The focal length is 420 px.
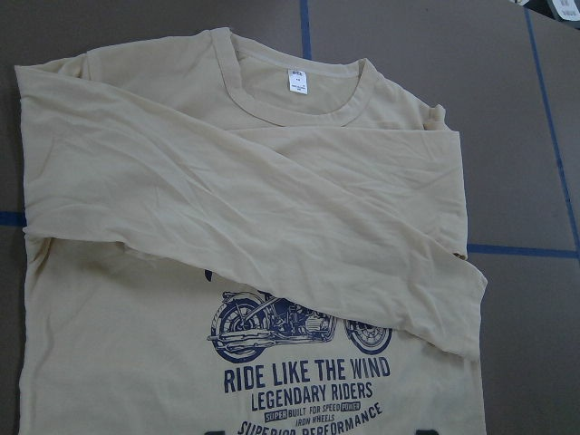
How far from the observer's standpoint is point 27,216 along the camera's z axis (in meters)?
0.293

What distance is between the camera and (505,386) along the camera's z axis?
44.6 cm

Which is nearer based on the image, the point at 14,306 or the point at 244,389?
the point at 14,306

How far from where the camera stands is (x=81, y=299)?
297 mm

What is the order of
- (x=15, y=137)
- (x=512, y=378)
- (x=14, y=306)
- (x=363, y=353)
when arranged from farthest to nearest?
(x=512, y=378) → (x=363, y=353) → (x=15, y=137) → (x=14, y=306)

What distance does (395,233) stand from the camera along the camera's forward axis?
1.393ft

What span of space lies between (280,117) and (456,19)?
34.1 centimetres

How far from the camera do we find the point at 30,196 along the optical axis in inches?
11.76

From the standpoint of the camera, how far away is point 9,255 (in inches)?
11.31

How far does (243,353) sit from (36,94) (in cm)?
25.5

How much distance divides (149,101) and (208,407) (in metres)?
0.247

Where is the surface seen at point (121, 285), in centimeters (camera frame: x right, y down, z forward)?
(-12.4, 4.8, 31.1)

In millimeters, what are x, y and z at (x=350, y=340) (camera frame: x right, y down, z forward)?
(54, 109, 380)

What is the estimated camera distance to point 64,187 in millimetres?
309

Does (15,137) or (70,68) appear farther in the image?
(70,68)

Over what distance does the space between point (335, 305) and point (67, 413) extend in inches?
8.68

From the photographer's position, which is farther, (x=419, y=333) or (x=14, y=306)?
(x=419, y=333)

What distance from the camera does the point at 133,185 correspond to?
329 mm

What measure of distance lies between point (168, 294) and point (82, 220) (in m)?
0.082

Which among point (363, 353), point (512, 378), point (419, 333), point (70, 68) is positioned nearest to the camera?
point (70, 68)

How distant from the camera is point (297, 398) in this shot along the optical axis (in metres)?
0.344

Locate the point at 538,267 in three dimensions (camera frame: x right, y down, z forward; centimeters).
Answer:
(30.5, 5.9, 51.7)

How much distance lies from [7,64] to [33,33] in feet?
0.111
